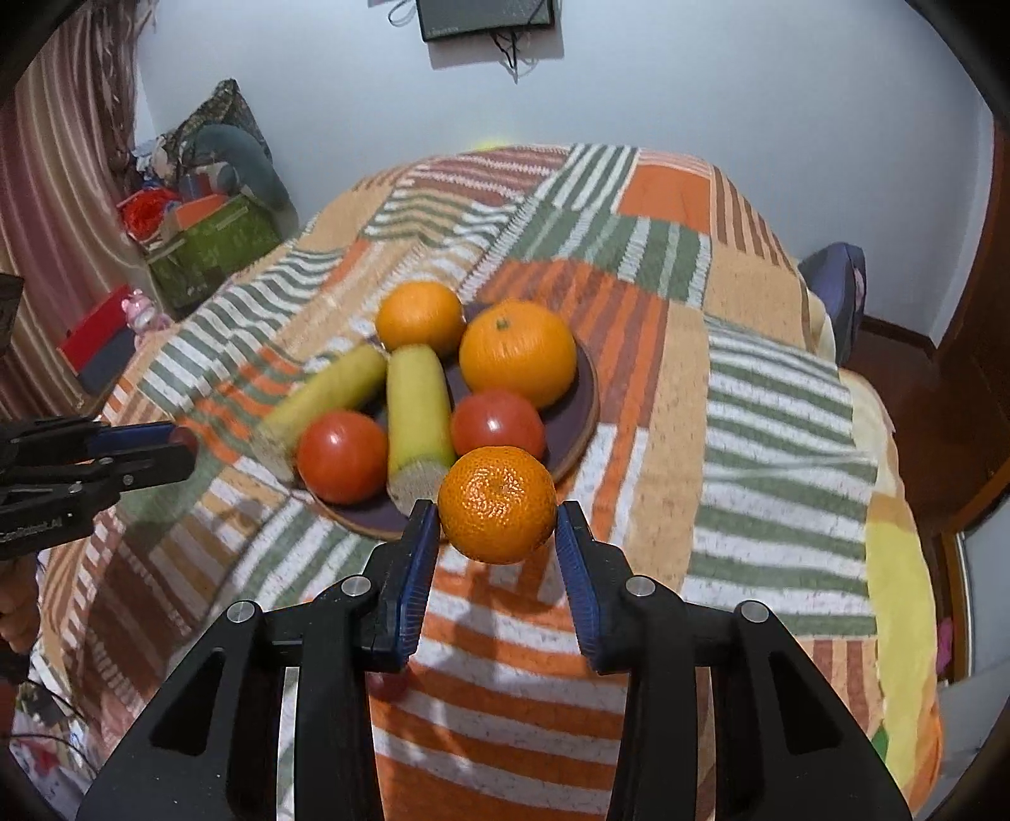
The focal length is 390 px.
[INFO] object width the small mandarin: 3.6 cm
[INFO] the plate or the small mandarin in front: The small mandarin
